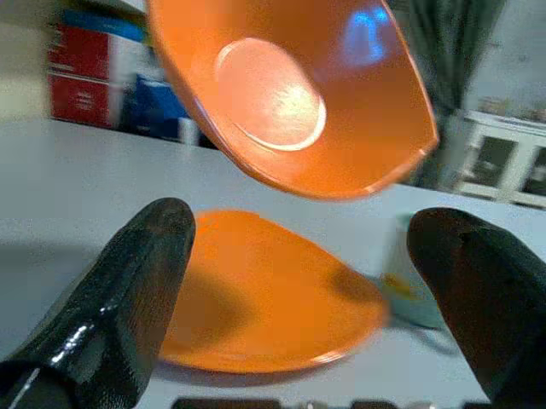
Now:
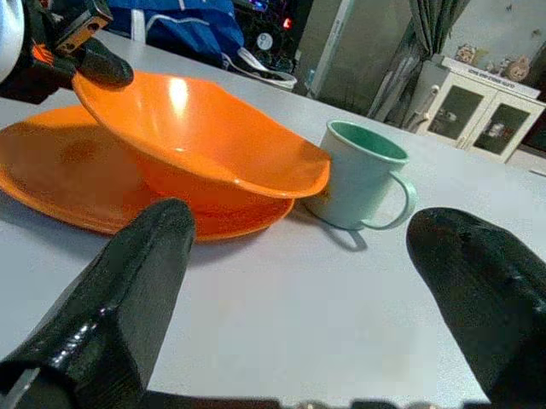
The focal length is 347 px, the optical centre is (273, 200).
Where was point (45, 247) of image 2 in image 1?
[161, 395]
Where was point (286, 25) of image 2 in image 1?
hidden
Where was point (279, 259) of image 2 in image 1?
[377, 375]
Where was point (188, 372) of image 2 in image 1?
out of view
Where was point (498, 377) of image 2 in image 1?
on the gripper
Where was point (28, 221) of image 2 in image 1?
hidden
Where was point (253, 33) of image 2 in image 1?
hidden
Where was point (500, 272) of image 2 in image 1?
on the gripper
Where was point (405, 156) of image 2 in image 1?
hidden
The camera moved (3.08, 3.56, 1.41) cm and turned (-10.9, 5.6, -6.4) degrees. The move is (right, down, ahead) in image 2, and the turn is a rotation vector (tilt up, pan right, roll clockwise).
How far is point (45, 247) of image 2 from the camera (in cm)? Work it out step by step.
Same point in image 1: (161, 395)
Lens distortion: small
With the camera's turn undone = (161, 395) rotated by (10.9, -5.6, 6.4) degrees = (116, 307)
Shift in x = 116 - 45 = 71 px
Pixels from centre = 116 - 273 = -157 px
Depth = (focal length * move right - pixels from centre * move ahead) / shift = (347 * 3.08 - (-157) * 1.41) / 71 = (1068.76 - (-221.37)) / 71 = 1290.13 / 71 = 18.2 cm
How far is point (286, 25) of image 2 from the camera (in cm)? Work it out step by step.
Same point in image 1: hidden, so can't triangulate
Depth ~ 117.1 cm
